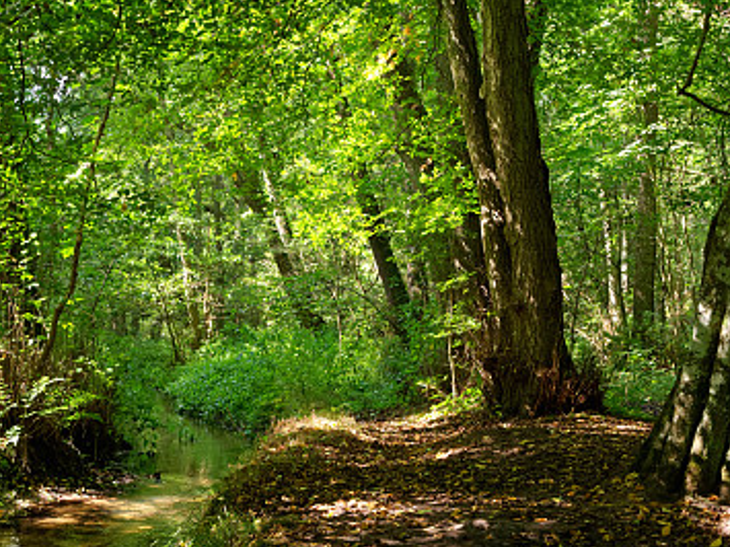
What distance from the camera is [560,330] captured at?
9514 millimetres

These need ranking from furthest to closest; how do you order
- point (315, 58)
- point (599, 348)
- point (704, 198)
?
1. point (599, 348)
2. point (704, 198)
3. point (315, 58)

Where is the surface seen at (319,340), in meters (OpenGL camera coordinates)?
(-1.02, -1.42, -18.97)

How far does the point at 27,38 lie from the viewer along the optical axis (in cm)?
475

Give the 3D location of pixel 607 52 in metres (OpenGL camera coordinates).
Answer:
(3.11, 2.90, -12.02)

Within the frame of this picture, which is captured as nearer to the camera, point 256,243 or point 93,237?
point 93,237

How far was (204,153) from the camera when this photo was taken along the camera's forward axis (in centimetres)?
1181

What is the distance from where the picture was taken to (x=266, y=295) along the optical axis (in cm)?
2281

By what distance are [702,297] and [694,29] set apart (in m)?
6.75

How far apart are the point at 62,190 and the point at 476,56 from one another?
468cm

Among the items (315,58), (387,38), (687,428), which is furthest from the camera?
(387,38)

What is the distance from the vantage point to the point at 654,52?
1121 centimetres

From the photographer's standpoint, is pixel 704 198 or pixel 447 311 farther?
pixel 704 198

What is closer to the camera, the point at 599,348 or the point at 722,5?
the point at 722,5

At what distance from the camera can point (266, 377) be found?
647 inches

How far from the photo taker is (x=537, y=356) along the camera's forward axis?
949 cm

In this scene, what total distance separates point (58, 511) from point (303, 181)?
6.90 meters

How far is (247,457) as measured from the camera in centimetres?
1056

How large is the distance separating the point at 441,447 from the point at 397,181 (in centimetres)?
656

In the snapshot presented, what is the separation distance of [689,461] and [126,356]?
8.58 meters

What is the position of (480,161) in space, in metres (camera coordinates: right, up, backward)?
(1.19, 1.20, -9.68)

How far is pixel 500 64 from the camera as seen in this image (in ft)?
30.4

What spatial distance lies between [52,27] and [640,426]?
6188mm
